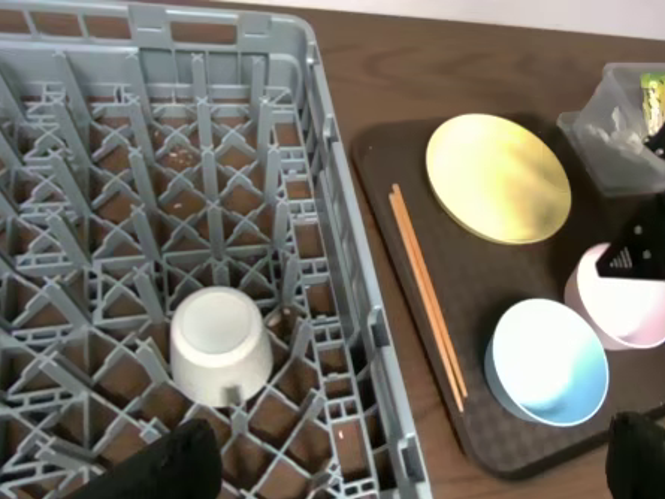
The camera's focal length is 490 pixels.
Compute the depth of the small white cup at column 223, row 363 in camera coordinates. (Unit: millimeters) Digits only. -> 313
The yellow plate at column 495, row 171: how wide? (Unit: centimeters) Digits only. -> 18.3
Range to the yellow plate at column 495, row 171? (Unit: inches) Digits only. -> 23.4
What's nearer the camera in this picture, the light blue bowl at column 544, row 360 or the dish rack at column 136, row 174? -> dish rack
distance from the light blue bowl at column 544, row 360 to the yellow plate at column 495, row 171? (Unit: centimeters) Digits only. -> 23.7
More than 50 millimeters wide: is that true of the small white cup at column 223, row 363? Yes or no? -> yes
